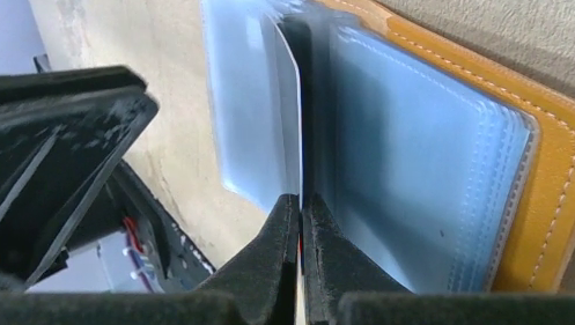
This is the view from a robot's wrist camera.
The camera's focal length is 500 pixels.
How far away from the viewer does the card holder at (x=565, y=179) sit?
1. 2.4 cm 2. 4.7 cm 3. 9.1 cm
3

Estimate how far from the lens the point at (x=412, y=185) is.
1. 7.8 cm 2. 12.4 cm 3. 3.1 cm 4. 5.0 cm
2

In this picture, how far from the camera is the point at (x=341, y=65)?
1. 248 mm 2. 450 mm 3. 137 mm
3

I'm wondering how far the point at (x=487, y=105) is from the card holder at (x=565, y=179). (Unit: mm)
20 mm.

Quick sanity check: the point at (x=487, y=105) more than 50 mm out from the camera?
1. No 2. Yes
2

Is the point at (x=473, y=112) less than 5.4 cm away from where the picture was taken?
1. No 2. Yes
1

